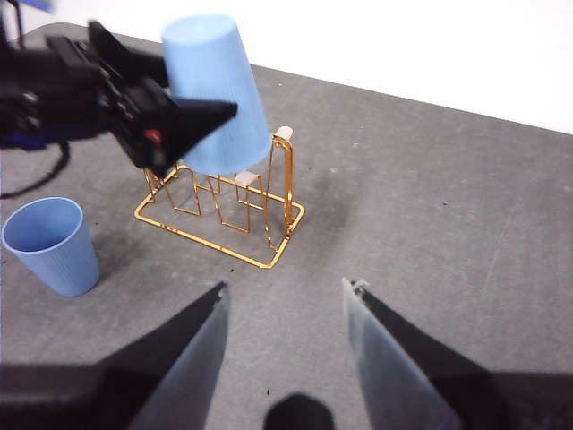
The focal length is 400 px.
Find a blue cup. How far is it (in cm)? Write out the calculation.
Pixel: (47, 233)
Opposite edges: (22, 207), (99, 278)
Size in pixels = √((99 - 22)² + (278 - 207)²) = 105 px
Real size ≈ 12.0 cm
Depth = focal length × real size / size in pixels = 400 × 12.0 / 105 = 45.7 cm
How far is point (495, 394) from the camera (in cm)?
5.6
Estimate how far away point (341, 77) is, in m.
0.849
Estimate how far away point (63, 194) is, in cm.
60.9
